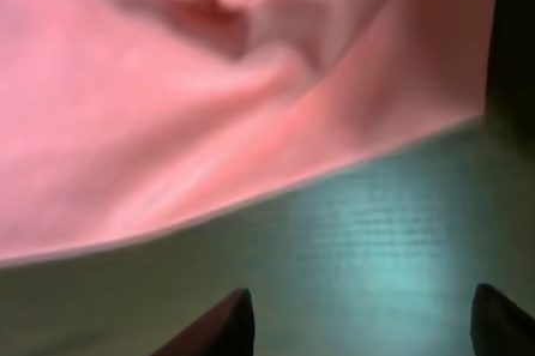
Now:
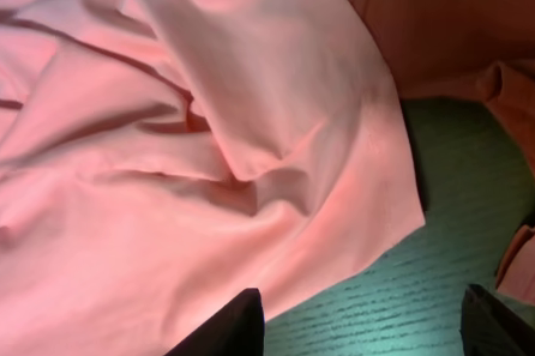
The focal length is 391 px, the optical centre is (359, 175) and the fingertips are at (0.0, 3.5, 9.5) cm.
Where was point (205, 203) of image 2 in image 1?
[165, 28]
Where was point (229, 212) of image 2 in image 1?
[202, 49]
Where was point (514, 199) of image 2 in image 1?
out of view
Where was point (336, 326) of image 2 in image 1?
[348, 231]
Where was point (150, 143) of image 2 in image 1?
out of view
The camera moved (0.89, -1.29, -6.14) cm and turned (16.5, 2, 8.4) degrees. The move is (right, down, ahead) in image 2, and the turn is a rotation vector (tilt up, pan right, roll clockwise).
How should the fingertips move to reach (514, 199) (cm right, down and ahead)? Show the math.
Match in image 1: out of view, so can't triangulate
Depth by eye ≈ 18.4 cm
Right of the camera = (x − centre x) × depth ÷ focal length = (514 − 359) × 18.4 ÷ 391 = 7.3 cm
Down from the camera = (y − centre y) × depth ÷ focal length = (199 − 175) × 18.4 ÷ 391 = 1.1 cm
From the fingertips = (right, down, depth) − fingertips = (7.3, 1.1, 18.4) − (0.0, 3.5, 9.5) = (7.3, -2.4, 8.9) cm
Between the fingers? no
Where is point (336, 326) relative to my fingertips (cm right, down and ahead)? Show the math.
Match in image 1: (348, 231)
Lens distortion: small
Without the rotation = (348, 231) rotated by (-16.5, -2, -8.4) degrees = (351, 356)
Disparity in y = 356 − 326 = 30 px
Pixels from centre = 356 − 175 = 181 px
Depth = (focal length × move down − pixels from centre × move ahead) ÷ disparity = (391 × (-1.29) − 181 × (-6.14)) ÷ 30 = (-504.39 − (-1111.34)) ÷ 30 = 606.95 ÷ 30 = 20.2 cm
Right of the camera = (x − centre x) × depth ÷ focal length = (336 − 359) × 20.2 ÷ 391 = -1.2 cm
Down from the camera = (y − centre y) × depth ÷ focal length = (326 − 175) × 20.2 ÷ 391 = 7.8 cm
From the fingertips = (right, down, depth) − fingertips = (-1.2, 7.8, 20.2) − (0.0, 3.5, 9.5) = (-1.2, 4.3, 10.7) cm
Between the fingers? no
